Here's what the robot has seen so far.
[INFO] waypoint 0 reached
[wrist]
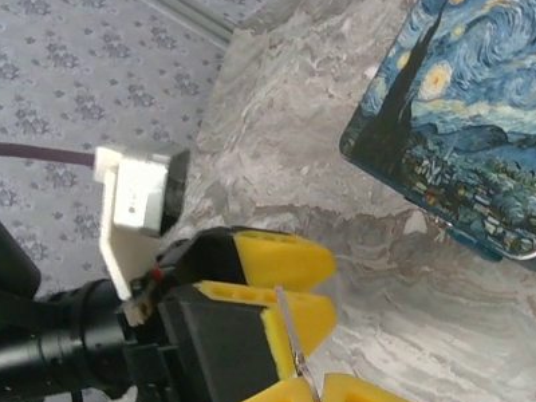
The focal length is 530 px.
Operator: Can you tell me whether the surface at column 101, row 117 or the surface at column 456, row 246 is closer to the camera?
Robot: The surface at column 101, row 117 and the surface at column 456, row 246 differ in depth, and the closer of them is the surface at column 456, row 246.
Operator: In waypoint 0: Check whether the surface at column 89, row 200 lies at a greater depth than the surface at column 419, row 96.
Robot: yes
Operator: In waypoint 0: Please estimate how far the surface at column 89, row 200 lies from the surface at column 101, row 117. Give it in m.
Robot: Between the surface at column 89, row 200 and the surface at column 101, row 117, the distance is 0.135 m.
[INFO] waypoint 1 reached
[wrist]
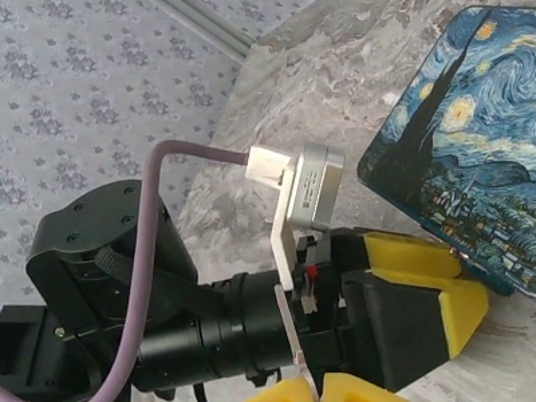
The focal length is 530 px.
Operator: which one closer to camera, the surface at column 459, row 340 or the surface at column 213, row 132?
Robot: The nearer to the camera, of the surface at column 459, row 340 and the surface at column 213, row 132, is the surface at column 459, row 340.
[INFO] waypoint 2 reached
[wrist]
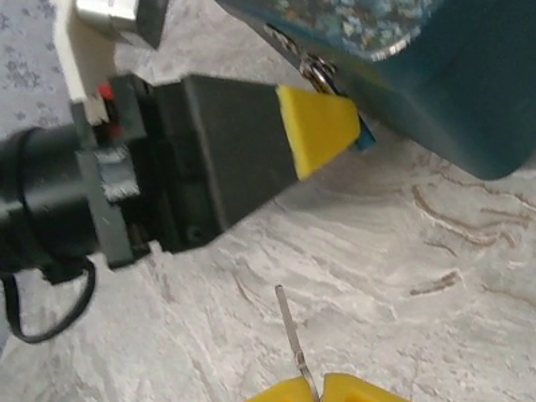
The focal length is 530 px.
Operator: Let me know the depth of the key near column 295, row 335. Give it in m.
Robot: The key near column 295, row 335 appears at a camera distance of 0.257 m.
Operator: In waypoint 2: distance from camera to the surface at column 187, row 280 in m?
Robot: The surface at column 187, row 280 is at a depth of 0.378 m.
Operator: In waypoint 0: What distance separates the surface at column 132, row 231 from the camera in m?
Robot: The camera depth at the surface at column 132, row 231 is 0.259 m.
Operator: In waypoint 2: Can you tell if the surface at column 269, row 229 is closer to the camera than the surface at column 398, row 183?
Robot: no
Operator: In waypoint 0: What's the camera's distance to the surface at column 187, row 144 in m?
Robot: Along the camera's viewing axis, the surface at column 187, row 144 is 0.926 m out.
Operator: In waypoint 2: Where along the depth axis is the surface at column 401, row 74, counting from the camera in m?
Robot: The camera depth at the surface at column 401, row 74 is 0.145 m.
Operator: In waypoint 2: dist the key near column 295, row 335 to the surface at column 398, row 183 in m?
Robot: A straight line from the key near column 295, row 335 to the surface at column 398, row 183 would be 0.090 m long.
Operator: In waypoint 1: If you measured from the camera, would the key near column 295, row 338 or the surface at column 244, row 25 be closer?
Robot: Between the surface at column 244, row 25 and the key near column 295, row 338, the nearer to the camera turns out to be the key near column 295, row 338.
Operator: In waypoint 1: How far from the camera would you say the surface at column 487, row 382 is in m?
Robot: Seen from the camera, the surface at column 487, row 382 lies at a depth of 0.276 m.
